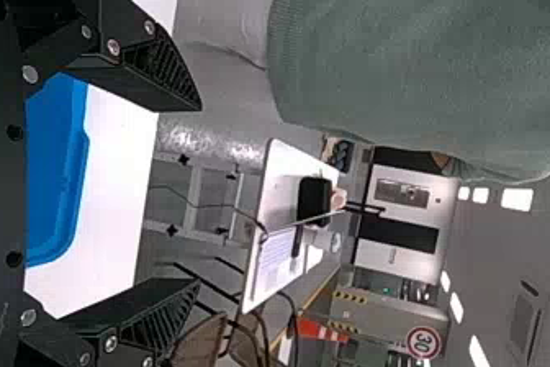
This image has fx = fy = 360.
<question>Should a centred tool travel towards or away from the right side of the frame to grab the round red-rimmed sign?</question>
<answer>Towards</answer>
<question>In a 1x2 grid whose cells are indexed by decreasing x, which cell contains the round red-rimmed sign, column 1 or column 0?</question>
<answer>Column 0</answer>
